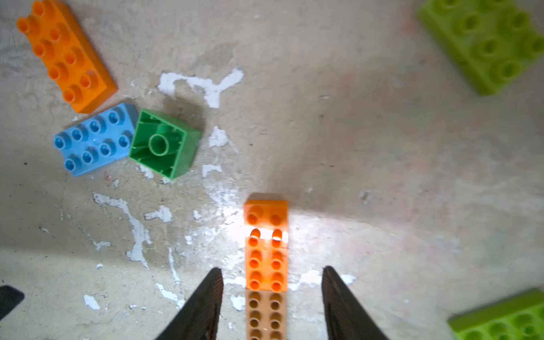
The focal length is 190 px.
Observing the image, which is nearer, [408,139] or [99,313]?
[408,139]

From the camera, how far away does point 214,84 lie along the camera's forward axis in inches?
5.19

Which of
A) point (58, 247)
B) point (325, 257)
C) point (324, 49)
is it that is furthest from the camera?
point (58, 247)

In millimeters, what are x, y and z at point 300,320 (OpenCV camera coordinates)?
(24, 116, 158)

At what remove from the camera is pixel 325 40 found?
0.120m

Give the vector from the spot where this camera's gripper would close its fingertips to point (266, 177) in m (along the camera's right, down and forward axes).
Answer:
(-0.004, -0.045, 0.045)

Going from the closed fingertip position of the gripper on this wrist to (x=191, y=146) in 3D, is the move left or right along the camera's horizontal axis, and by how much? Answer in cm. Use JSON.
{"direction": "left", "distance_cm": 5.4}

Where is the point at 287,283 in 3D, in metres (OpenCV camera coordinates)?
(0.014, 0.085, 0.153)

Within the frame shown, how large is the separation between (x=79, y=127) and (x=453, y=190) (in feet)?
0.860

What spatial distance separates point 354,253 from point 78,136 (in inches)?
8.57

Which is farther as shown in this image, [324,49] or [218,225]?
[218,225]

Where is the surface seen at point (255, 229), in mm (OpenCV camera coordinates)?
(-11, 40, 135)

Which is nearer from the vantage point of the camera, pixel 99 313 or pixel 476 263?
pixel 476 263

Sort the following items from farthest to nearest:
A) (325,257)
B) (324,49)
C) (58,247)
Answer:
(58,247) → (325,257) → (324,49)

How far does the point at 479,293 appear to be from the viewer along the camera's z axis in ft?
0.455

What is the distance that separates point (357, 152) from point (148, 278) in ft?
0.644

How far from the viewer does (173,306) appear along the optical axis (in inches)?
6.63

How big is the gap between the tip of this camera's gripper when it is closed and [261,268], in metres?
0.049

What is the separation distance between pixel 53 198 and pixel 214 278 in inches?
7.01

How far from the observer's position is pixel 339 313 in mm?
74

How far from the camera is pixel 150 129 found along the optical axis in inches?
4.99

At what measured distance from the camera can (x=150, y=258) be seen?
0.162 m

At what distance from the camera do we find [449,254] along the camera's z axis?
13.6cm

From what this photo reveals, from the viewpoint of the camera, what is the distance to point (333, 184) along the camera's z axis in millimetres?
136

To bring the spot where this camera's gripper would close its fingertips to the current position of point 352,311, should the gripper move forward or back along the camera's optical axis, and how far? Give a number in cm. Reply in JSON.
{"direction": "back", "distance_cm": 2.8}

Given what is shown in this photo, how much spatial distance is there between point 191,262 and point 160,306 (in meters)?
0.054

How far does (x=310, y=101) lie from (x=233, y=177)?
0.242 feet
